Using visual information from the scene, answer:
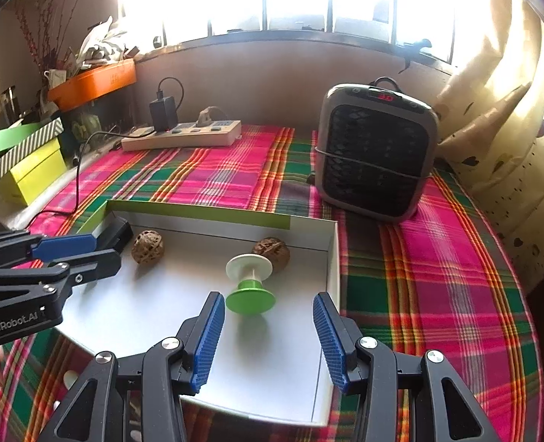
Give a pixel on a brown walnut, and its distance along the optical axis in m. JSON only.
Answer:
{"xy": [147, 246], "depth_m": 0.177}

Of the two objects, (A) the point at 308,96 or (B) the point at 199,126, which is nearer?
(B) the point at 199,126

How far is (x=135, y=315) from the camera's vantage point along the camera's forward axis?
15.1cm

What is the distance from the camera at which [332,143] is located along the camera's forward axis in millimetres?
209

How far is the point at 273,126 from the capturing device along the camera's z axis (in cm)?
47.2

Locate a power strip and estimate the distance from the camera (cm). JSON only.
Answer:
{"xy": [183, 136], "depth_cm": 38.5}

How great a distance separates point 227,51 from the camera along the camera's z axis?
0.429 m

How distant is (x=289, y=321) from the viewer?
0.502 feet

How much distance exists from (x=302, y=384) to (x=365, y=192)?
0.177 meters

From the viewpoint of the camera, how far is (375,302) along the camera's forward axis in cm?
16.5

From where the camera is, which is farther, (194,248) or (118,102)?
(118,102)

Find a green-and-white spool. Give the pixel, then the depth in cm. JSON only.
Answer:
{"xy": [250, 283], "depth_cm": 14.6}

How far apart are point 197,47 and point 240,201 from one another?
463mm

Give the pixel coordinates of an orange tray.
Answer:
(93, 81)

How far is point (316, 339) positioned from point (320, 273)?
2.22 inches

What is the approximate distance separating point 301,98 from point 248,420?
53.4cm

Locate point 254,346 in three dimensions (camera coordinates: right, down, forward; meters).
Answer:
(-0.011, 0.083, 0.139)

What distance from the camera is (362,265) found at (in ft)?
0.634

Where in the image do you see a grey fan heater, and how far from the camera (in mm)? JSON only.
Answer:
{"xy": [373, 151], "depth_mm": 193}

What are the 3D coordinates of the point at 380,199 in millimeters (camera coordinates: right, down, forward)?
(106, -22, 213)

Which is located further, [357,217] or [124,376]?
[357,217]

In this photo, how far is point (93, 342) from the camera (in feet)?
0.415
